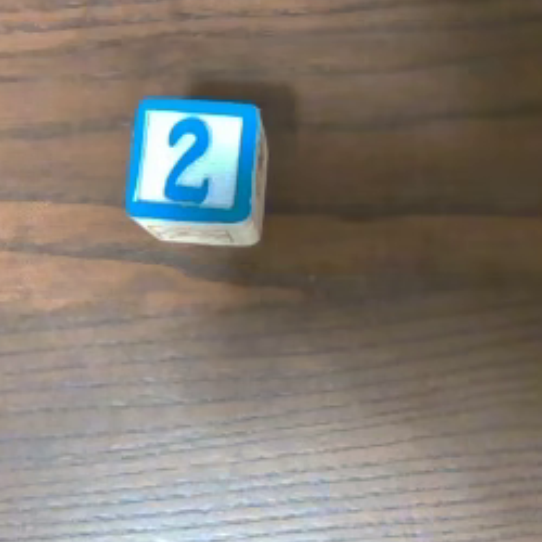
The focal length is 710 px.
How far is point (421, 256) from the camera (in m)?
0.195
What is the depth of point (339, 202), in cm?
19.7
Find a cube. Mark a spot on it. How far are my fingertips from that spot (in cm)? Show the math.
Where the fingertips would meet: at (321, 528), depth ≈ 9.5 cm
Cube: at (196, 178), depth ≈ 16.6 cm
Ahead = object depth - fingertip depth = 16.6 - 9.5 = 7.1 cm
Right of the fingertips ≈ -3.0 cm
Down from the fingertips ≈ -5.6 cm
Distance = √(ahead² + right² + down²) = √(7.1² + (-3.0)² + (-5.6)²) = 9.5 cm
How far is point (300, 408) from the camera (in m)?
0.189
